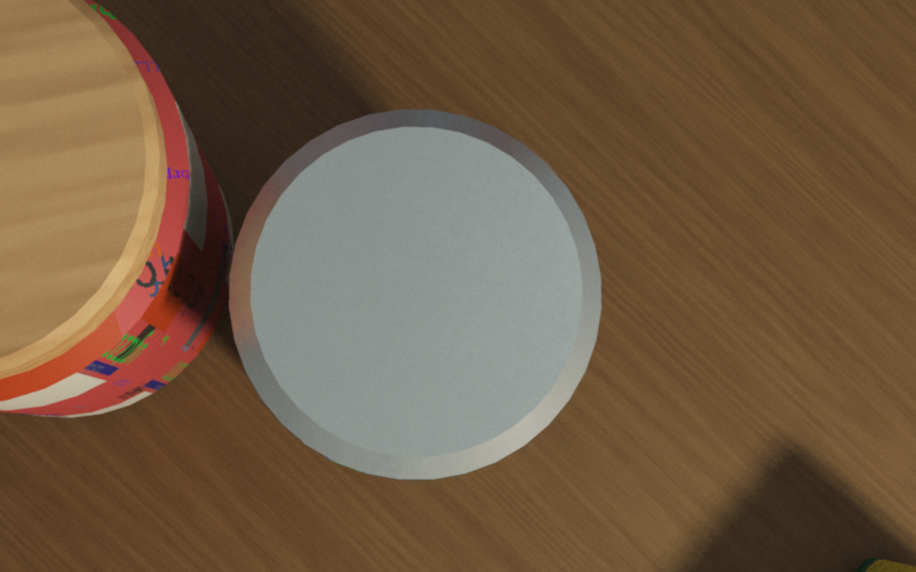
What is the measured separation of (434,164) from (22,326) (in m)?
0.07

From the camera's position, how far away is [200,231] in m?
0.31

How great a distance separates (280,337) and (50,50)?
62 mm

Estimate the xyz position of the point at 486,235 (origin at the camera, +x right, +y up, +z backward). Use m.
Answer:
(0.005, 0.009, -0.277)

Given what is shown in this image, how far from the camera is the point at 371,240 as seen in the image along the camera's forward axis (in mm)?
276

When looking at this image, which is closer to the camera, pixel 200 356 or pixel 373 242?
pixel 373 242

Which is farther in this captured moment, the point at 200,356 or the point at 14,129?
the point at 200,356

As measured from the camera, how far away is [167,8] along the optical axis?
40.1 cm

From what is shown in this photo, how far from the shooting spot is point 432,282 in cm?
27.6

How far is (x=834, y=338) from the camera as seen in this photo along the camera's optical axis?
0.40m

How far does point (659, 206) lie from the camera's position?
0.40m

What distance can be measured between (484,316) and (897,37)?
190 millimetres

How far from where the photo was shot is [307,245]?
0.28 metres

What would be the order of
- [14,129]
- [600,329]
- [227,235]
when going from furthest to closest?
[600,329] > [227,235] > [14,129]

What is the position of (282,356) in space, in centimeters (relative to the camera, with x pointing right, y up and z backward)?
(-3.0, -1.2, -27.3)

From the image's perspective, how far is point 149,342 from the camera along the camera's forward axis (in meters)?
0.31

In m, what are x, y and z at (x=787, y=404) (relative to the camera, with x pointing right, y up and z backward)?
(0.084, -0.030, -0.401)

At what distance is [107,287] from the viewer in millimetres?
264

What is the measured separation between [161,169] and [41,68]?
26mm

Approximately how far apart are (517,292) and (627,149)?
138mm

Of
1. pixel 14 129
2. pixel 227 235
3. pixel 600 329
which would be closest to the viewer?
pixel 14 129

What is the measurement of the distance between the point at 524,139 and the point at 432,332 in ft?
0.45
